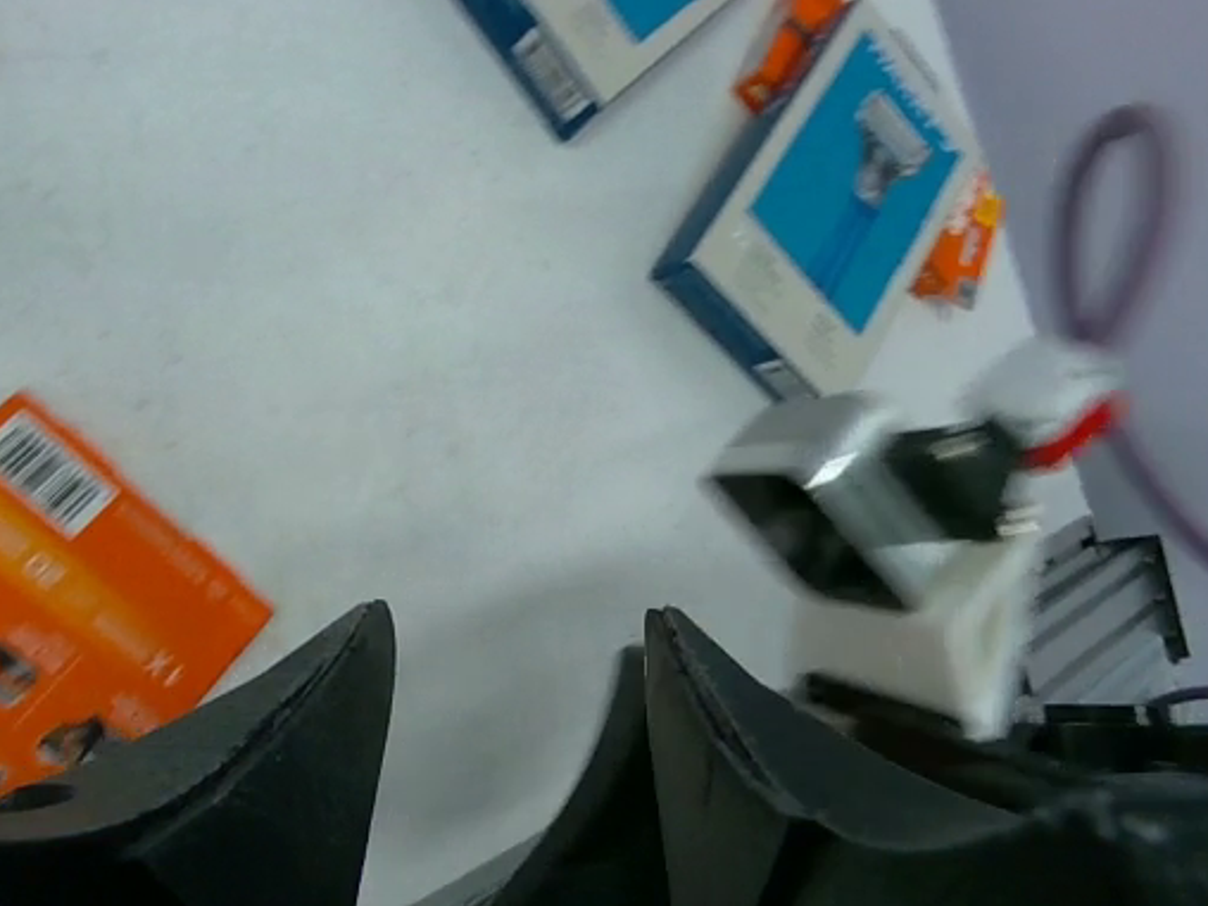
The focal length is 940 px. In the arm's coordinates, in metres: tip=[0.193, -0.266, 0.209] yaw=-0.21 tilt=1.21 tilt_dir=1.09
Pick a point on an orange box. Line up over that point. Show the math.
Orange box: pixel (17, 617)
Going straight down, the gripper lands at: (202, 679)
Offset right in the picture ≈ -0.058 m
Offset up in the picture ≈ 0.012 m
Picture right, in the arm's axes = (cos(yaw), sin(yaw)) = (cos(-0.21), sin(-0.21)) = (0.978, -0.208)
Picture up, in the arm's axes = (-sin(yaw), cos(yaw)) = (0.208, 0.978)
Move = offset right × picture right + offset up × picture up = -0.058 × (0.978, -0.208) + 0.012 × (0.208, 0.978) = (-0.054, 0.024) m
Goal = tip + move = (0.193, -0.266) + (-0.054, 0.024) = (0.139, -0.242) m
Length of the move = √((-0.054)² + 0.024²) = 0.059 m
Lined up already (within 0.02 m)? 0.059 ≥ 0.02, so no
